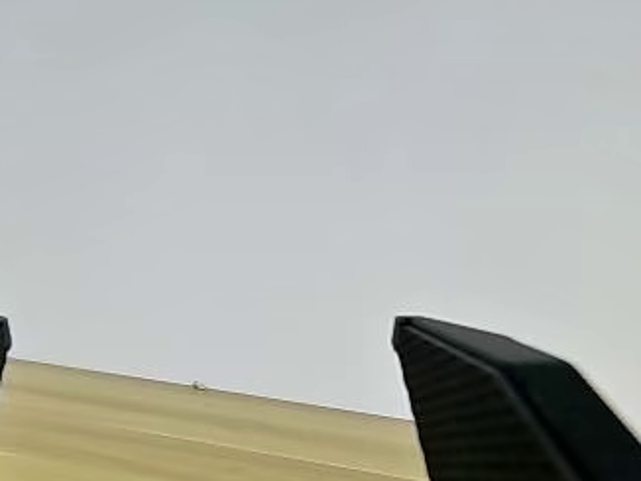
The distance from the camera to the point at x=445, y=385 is 3.5 in.
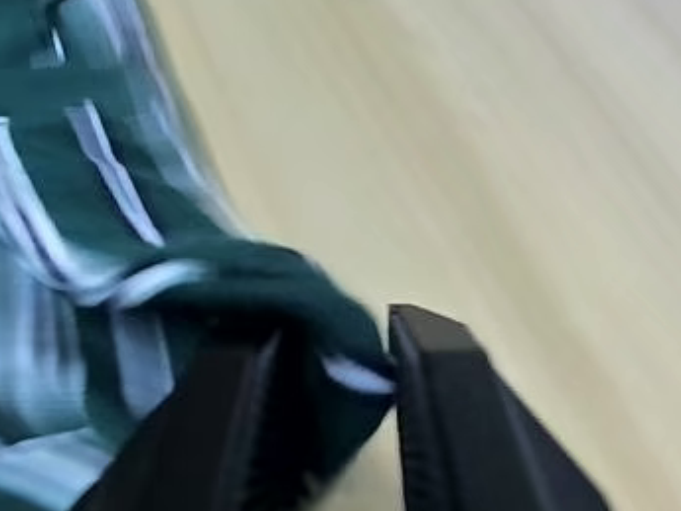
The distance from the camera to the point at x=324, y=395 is 3.4 in.
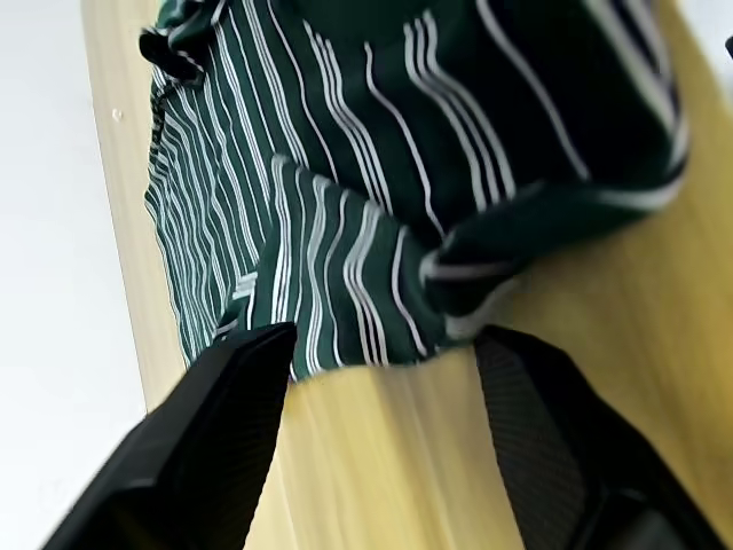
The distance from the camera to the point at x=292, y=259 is 6.4 in.
